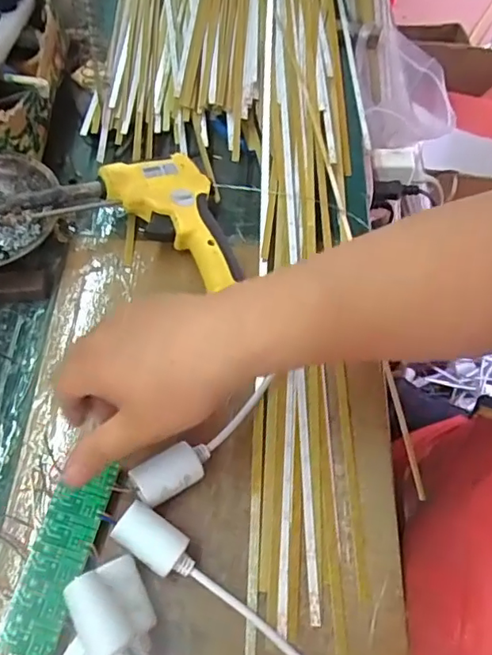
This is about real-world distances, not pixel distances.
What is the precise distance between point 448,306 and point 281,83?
301mm

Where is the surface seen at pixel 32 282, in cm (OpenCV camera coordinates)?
(-17.1, -3.5, 42.7)

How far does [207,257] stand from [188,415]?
17.3 centimetres

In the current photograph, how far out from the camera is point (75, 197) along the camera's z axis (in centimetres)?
44.4

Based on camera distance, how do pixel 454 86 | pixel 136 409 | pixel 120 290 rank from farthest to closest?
pixel 454 86 → pixel 120 290 → pixel 136 409

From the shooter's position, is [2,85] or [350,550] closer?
[350,550]

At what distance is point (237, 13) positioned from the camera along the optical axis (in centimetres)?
59.2

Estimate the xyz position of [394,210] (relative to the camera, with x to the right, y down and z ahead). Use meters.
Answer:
(0.172, -0.135, 0.663)

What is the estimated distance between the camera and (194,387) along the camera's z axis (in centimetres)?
29.1

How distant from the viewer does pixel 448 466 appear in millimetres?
384

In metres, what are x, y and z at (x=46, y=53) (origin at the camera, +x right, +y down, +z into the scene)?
(-0.181, -0.245, 0.495)

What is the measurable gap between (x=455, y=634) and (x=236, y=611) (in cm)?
12.3

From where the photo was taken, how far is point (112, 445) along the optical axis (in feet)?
0.98

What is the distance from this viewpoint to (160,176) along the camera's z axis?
46.2 cm

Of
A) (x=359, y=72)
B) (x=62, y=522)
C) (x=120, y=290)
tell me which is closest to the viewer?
(x=62, y=522)

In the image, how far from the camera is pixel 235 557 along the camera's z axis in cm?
34.9

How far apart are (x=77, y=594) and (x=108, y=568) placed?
27 mm

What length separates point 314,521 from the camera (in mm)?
360

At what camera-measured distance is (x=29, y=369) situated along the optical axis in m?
0.41

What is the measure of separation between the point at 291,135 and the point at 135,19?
237 mm

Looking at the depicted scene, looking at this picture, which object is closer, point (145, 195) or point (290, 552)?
point (290, 552)

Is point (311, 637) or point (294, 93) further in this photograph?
point (294, 93)

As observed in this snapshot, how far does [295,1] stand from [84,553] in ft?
1.89
